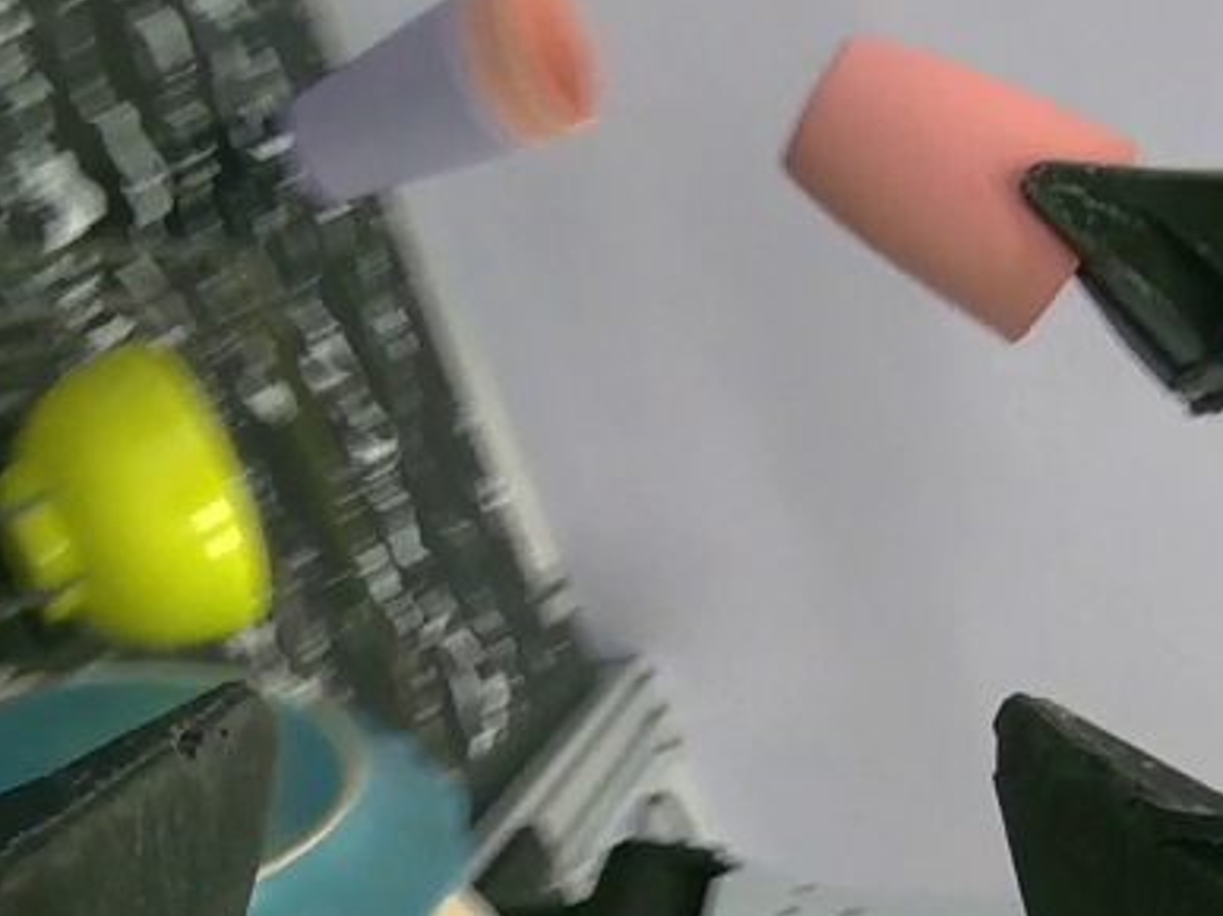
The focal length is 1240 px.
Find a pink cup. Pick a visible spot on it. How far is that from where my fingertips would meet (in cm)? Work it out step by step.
Where the fingertips would meet: at (639, 699), depth ≈ 14.9 cm
Pink cup: at (914, 146), depth ≈ 40.6 cm
Forward = object depth − fingertip depth = 40.6 − 14.9 = 25.7 cm
Right of the fingertips ≈ 8.8 cm
Down from the fingertips ≈ -14.9 cm
Total distance = √(forward² + right² + down²) = √(25.7² + 8.8² + (-14.9)²) = 31.0 cm
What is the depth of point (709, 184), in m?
0.792
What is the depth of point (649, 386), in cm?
85.2
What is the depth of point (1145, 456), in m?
0.765
